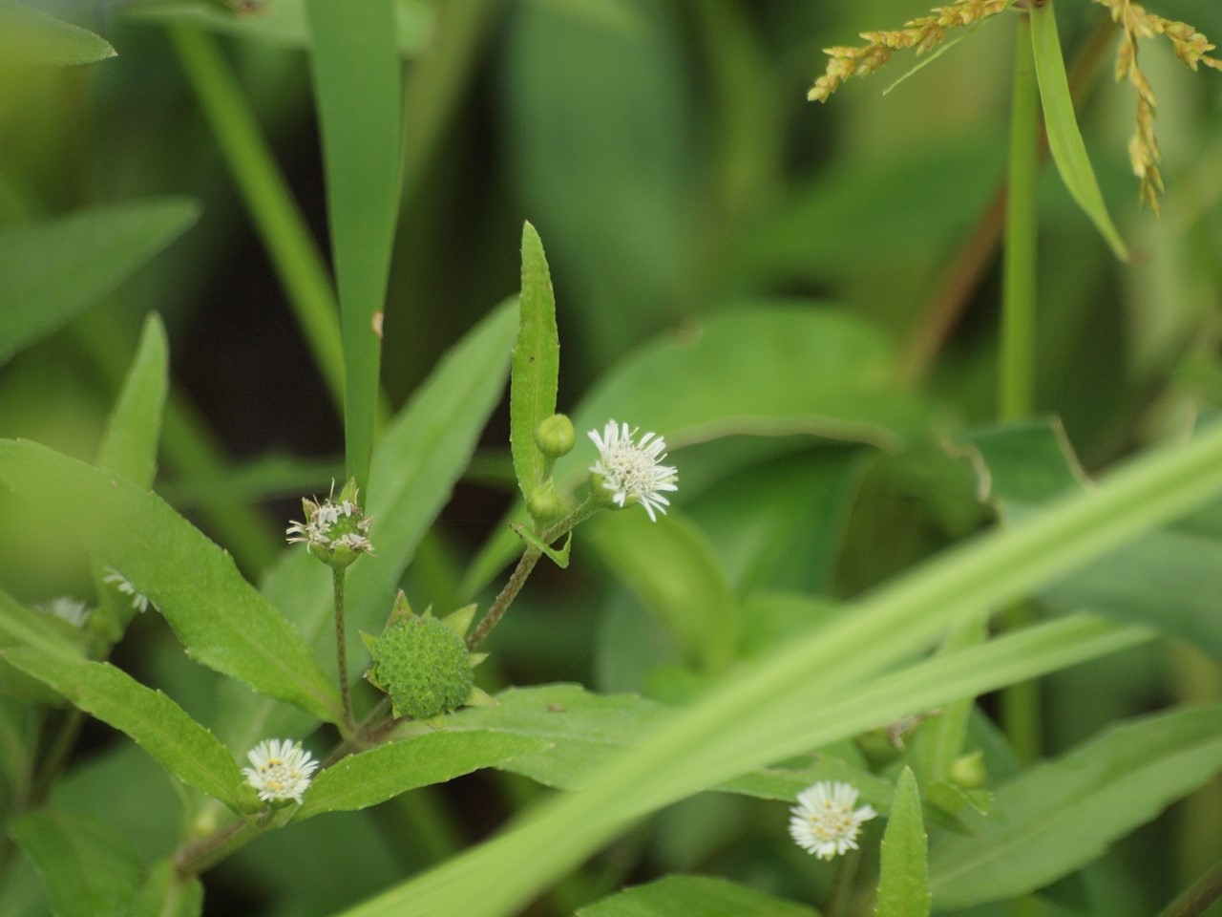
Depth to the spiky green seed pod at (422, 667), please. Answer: The spiky green seed pod at (422, 667) sits about 14.1 cm away.
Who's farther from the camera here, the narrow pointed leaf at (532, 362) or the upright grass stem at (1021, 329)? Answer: The upright grass stem is farther.
